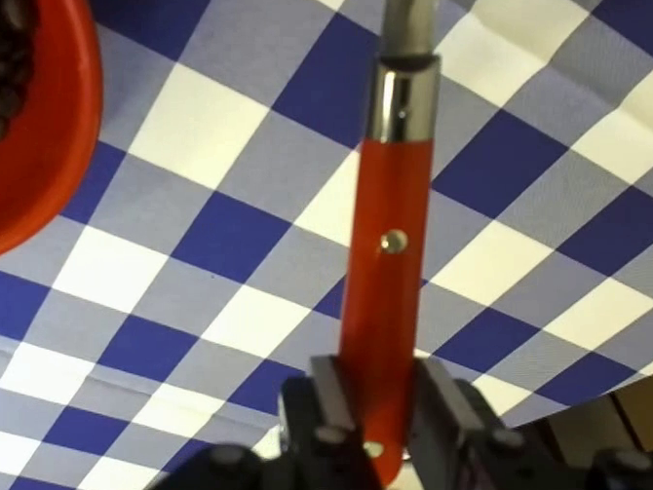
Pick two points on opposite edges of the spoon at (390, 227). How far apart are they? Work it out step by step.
True span ≈ 1.5 cm
Endpoints: (352, 224), (425, 231)
Span in pixels = √((425 - 352)² + (231 - 224)²) = 73 px
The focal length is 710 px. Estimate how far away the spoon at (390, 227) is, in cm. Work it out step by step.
Depth = focal length × true span / span in pixels = 710 × 1.5 / 73 = 14.6 cm
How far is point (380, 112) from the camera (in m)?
0.141
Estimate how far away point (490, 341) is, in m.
0.389
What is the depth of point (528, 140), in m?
0.291
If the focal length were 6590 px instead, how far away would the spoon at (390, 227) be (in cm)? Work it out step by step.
Depth = focal length × true span / span in pixels = 6590 × 1.5 / 73 = 135.4 cm
